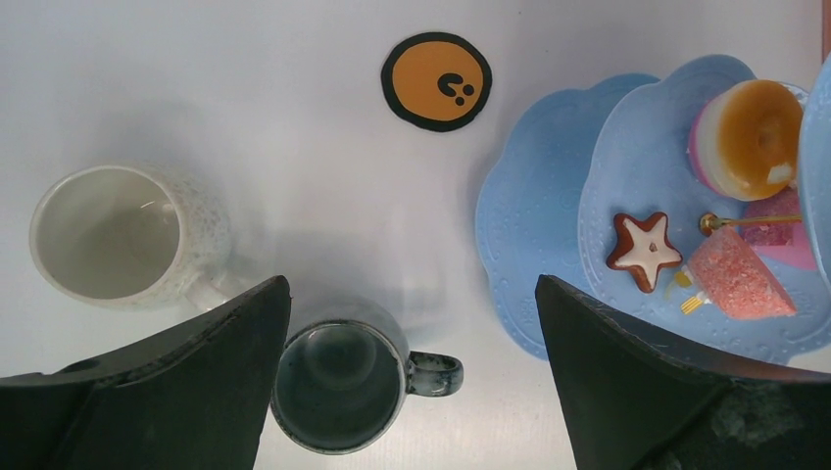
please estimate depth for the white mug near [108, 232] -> From the viewpoint of this photo, the white mug near [108, 232] is 27.8 cm away.
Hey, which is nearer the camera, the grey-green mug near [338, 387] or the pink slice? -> Measured from the camera, the closer of the grey-green mug near [338, 387] and the pink slice is the pink slice.
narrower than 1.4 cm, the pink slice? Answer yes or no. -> no
